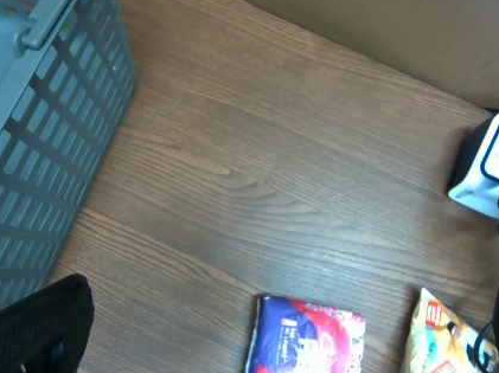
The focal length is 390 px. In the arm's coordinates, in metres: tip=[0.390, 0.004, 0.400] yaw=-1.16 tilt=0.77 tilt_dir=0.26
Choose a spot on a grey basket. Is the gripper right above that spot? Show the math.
Grey basket: pixel (20, 64)
Going straight down, the gripper lands at: (235, 283)
Gap right in the picture ≈ -0.156 m
Gap up in the picture ≈ 0.138 m
Picture right, in the arm's axes = (cos(yaw), sin(yaw)) = (cos(-1.16), sin(-1.16)) = (0.399, -0.917)
Picture up, in the arm's axes = (-sin(yaw), cos(yaw)) = (0.917, 0.399)
Move = gap right × picture right + gap up × picture up = -0.156 × (0.399, -0.917) + 0.138 × (0.917, 0.399) = (0.064, 0.198) m
Goal = tip + move = (0.390, 0.004) + (0.064, 0.198) = (0.454, 0.202) m
Length of the move = √(0.064² + 0.198²) = 0.208 m
Lined up (within 0.02 m)? 0.208 ≥ 0.02, so no
